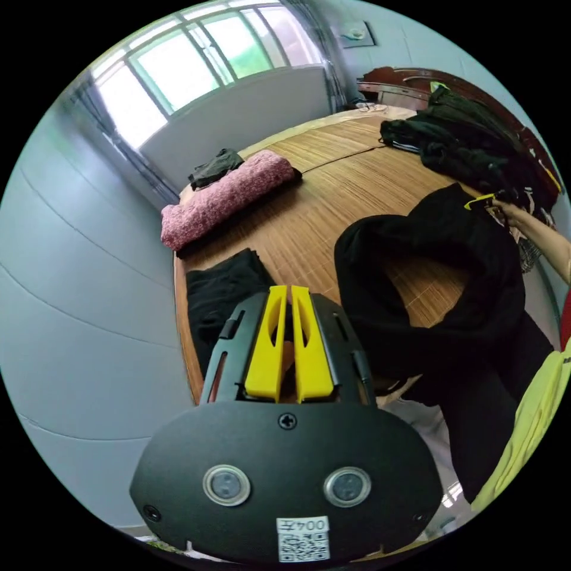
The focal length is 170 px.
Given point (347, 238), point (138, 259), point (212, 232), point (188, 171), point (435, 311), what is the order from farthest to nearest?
point (188, 171) → point (138, 259) → point (212, 232) → point (347, 238) → point (435, 311)

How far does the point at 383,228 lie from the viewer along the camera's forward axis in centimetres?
34.4

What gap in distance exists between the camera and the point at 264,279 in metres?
0.430

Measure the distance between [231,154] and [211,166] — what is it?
148 millimetres

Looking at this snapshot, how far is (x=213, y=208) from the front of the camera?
54.9 cm

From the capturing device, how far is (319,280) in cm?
41.7

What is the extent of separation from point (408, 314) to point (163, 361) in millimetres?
1275

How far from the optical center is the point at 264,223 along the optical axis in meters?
0.573

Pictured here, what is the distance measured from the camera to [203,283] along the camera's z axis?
0.404 m

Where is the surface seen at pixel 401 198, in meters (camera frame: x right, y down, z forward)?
(0.383, -0.312, 0.434)

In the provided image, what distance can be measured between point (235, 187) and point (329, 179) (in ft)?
1.194

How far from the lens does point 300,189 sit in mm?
594

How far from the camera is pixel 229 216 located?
59.0 cm

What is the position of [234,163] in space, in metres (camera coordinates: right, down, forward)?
(-0.296, -0.724, 0.766)

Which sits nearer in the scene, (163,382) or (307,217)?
(307,217)

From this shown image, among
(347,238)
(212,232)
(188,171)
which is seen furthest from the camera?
(188,171)

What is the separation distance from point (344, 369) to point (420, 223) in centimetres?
44.0

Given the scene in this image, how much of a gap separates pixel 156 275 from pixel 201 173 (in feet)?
3.111

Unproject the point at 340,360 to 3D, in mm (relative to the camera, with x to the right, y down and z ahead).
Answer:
(25, 32, 72)

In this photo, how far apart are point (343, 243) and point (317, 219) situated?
15.2cm

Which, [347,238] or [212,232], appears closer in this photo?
[347,238]

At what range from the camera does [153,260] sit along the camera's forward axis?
1.247 metres

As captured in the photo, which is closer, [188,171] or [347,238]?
[347,238]
